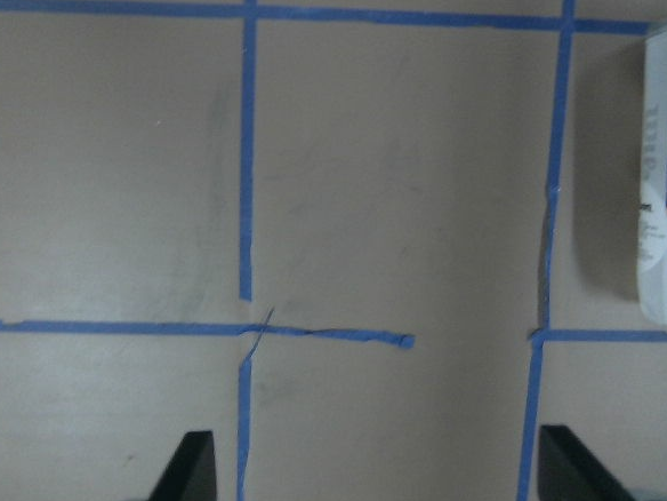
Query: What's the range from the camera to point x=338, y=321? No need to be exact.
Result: 428 mm.
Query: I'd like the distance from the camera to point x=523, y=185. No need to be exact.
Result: 417 mm.
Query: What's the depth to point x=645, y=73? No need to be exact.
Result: 380 mm.
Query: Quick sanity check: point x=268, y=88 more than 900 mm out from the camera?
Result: Nope.
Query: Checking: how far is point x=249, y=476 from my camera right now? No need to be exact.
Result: 445 mm.
